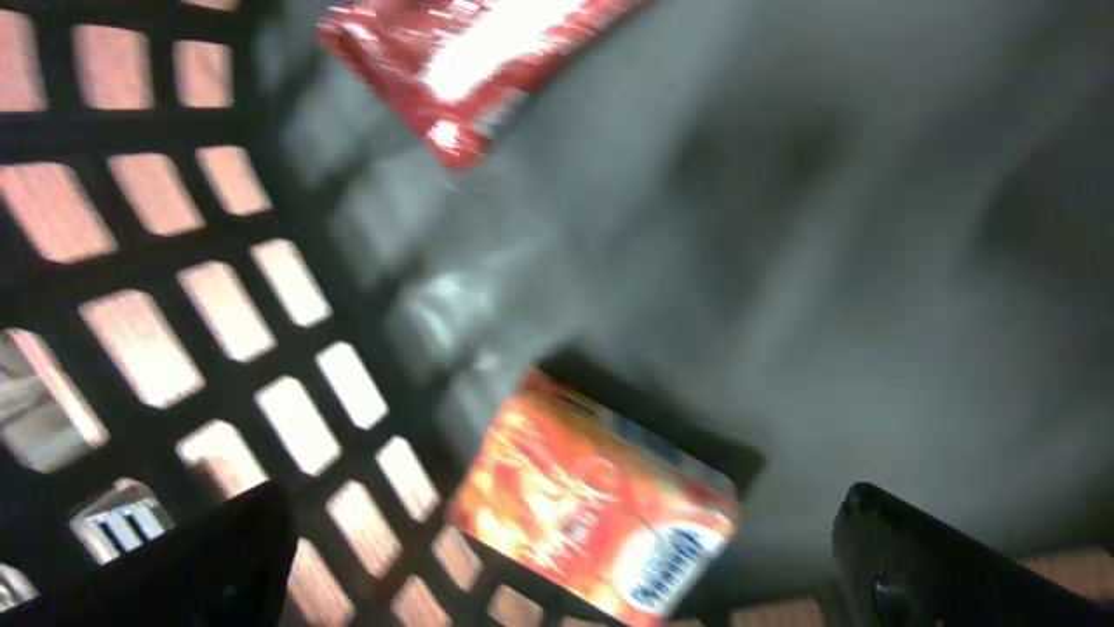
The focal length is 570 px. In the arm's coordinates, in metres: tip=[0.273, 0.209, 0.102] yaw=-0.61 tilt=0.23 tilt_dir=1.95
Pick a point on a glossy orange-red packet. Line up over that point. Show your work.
Glossy orange-red packet: pixel (592, 512)
Spot straight below the gripper: (610, 339)
Offset right in the image ~ -0.001 m
Offset up in the image ~ -0.041 m
Image right, in the arm's axes = (cos(yaw), sin(yaw)) = (cos(-0.61), sin(-0.61)) = (0.820, -0.573)
Image up, in the arm's axes = (-sin(yaw), cos(yaw)) = (0.573, 0.820)
Move = offset right * image right + offset up * image up = -0.001 * (0.820, -0.573) + (-0.041) * (0.573, 0.820) = (-0.024, -0.033) m
Target = tip + move = (0.273, 0.209) + (-0.024, -0.033) = (0.249, 0.176) m
Distance to move = sqrt((-0.024)**2 + (-0.033)**2) = 0.041 m
Lined up before the move (within 0.02 m)? 0.041 >= 0.02, so no
